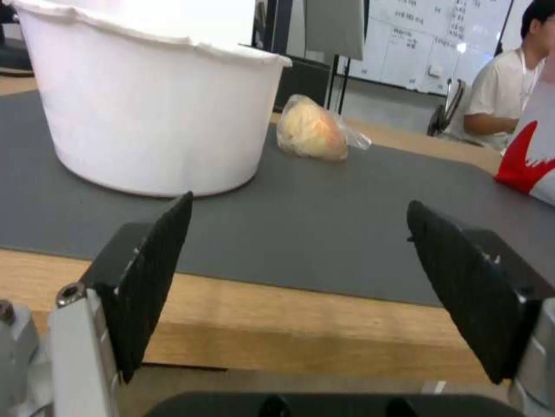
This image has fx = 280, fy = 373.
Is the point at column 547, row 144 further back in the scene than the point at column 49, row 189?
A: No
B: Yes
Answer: B: Yes
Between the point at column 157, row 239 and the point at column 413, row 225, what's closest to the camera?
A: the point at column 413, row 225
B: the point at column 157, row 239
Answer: B: the point at column 157, row 239
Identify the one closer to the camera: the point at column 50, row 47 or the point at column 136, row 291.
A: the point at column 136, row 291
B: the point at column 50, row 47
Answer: A: the point at column 136, row 291
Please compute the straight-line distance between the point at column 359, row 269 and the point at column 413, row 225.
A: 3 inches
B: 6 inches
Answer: A: 3 inches
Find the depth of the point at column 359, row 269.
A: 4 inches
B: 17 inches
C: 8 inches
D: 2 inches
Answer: C: 8 inches
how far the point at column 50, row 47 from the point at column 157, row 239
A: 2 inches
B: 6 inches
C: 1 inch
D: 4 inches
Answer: B: 6 inches
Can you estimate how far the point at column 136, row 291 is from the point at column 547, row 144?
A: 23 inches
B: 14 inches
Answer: A: 23 inches
